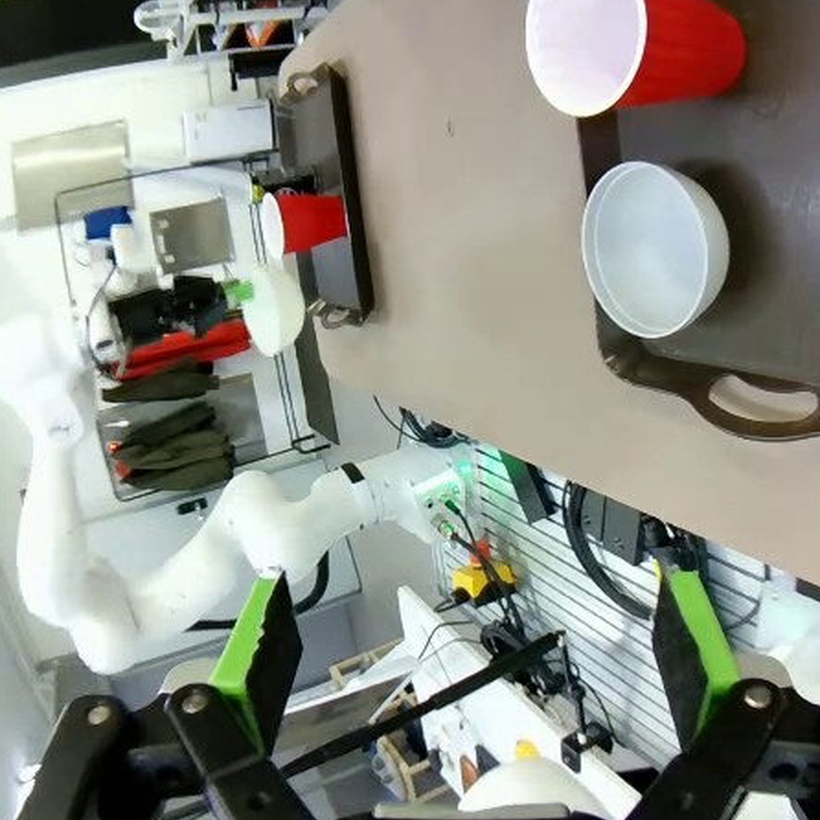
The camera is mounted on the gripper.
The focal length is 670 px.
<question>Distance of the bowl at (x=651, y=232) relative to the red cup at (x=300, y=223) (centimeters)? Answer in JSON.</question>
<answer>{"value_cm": 59.7}</answer>
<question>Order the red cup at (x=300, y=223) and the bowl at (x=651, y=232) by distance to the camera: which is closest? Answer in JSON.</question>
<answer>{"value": "bowl"}</answer>
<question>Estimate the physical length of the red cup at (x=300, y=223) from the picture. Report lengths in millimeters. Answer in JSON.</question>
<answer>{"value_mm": 128}</answer>
